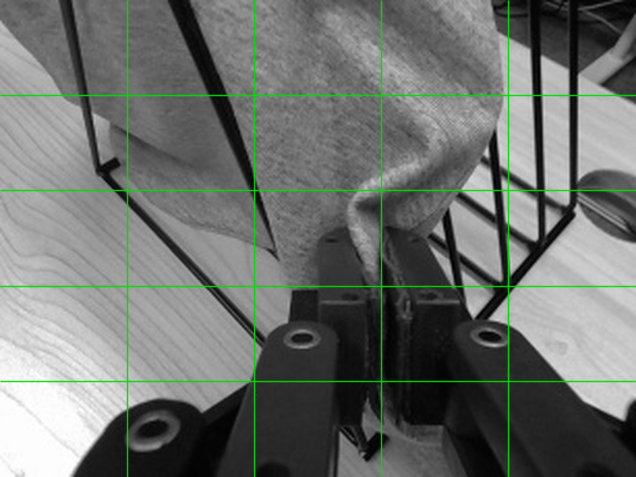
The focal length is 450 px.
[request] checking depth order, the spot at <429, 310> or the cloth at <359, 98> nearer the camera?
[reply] the spot at <429, 310>
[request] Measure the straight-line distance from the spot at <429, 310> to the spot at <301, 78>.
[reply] 0.054m
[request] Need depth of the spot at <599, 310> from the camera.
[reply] 0.202m
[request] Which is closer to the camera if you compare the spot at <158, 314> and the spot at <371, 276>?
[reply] the spot at <371, 276>
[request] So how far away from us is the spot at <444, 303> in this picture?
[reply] 0.074m
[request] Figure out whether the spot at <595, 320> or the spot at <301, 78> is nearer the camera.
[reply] the spot at <301, 78>
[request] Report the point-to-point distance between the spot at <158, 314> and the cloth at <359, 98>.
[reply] 0.140m
